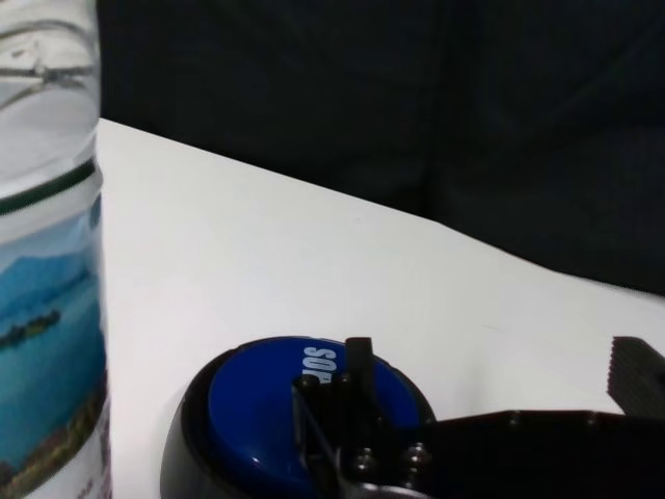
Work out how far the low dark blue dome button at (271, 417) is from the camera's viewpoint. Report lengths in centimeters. About 17.0 centimeters.
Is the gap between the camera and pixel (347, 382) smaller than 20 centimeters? Yes
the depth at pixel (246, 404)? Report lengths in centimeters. Estimated at 17.3 centimeters.
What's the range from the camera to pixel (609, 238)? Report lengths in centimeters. 36.7 centimeters or so.
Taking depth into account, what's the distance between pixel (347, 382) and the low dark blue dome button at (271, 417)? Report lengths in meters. It's about 0.034 meters.
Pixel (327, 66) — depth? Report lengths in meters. About 0.411 meters.
